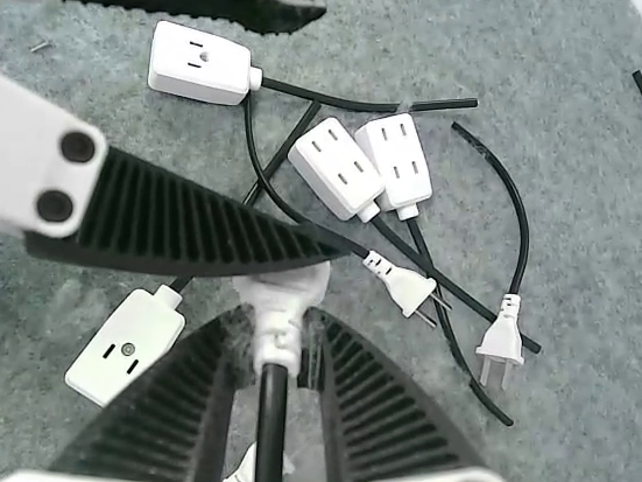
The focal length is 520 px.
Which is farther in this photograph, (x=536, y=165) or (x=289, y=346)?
(x=536, y=165)

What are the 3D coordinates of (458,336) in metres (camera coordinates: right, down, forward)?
(0.077, 0.053, 0.295)

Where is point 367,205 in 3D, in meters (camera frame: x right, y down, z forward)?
(0.025, -0.019, 0.282)

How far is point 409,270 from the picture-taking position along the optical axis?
0.943ft

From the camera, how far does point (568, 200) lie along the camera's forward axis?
341mm

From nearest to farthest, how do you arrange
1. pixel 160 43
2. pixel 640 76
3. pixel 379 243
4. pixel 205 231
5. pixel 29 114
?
pixel 29 114 < pixel 205 231 < pixel 160 43 < pixel 379 243 < pixel 640 76

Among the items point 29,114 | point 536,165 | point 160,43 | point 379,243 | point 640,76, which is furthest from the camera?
point 640,76

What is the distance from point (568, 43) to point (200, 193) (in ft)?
1.176

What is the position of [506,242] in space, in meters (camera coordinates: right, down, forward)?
(0.112, 0.001, 0.319)

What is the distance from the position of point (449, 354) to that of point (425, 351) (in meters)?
0.014

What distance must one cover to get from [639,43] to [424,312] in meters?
0.281

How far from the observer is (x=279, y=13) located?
0.401ft

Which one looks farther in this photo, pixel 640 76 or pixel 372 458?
pixel 640 76

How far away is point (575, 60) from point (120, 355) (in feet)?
1.146

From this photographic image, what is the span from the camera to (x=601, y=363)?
1.053 ft

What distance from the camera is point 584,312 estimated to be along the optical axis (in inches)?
12.81

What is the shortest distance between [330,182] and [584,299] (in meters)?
0.180

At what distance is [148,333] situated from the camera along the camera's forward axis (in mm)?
230

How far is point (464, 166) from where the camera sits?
1.059 feet

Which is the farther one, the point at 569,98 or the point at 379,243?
the point at 569,98

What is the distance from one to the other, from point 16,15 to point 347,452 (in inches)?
10.82

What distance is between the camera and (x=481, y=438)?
28.6cm

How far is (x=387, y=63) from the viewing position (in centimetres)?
32.2
